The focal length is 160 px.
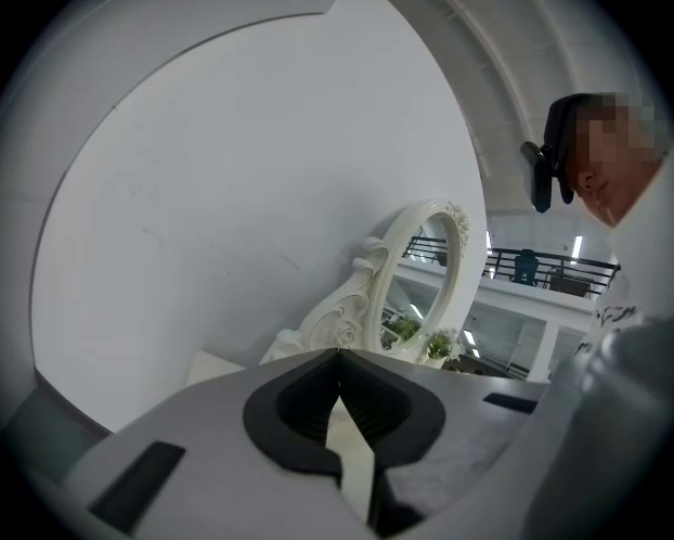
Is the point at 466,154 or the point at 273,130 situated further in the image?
the point at 466,154

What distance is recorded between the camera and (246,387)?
2.41 inches

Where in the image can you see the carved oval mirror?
(426,273)

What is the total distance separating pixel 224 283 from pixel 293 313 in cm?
17.0

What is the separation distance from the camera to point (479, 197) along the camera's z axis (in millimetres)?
894

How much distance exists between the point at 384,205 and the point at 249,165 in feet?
1.230

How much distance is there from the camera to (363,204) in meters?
0.434

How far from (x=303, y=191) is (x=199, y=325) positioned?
38.0 centimetres

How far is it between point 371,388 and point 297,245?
33.6 centimetres

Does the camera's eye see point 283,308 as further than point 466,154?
No

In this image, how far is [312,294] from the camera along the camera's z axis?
0.403 metres

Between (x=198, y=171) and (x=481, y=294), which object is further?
(x=481, y=294)

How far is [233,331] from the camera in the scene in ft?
1.049

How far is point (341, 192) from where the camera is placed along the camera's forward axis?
0.398 metres

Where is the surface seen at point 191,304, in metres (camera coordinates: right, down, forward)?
(-0.303, 0.071, 0.270)

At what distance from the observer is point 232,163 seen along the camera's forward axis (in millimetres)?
271

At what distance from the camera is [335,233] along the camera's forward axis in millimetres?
408

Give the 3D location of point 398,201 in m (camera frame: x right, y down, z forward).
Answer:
(0.200, -0.225, 0.493)
